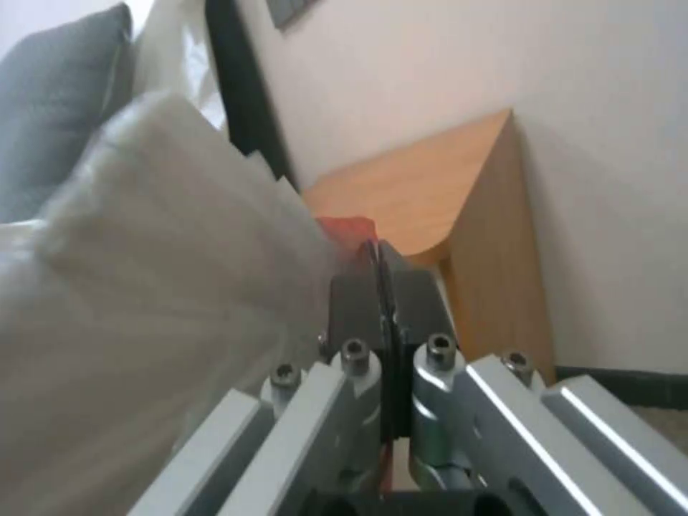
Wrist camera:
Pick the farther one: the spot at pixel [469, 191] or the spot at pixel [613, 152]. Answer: spot at pixel [613, 152]
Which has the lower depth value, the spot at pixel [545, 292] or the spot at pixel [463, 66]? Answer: spot at pixel [463, 66]
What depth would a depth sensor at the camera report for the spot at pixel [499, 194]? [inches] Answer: 17.1
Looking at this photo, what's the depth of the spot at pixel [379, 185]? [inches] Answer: 20.2
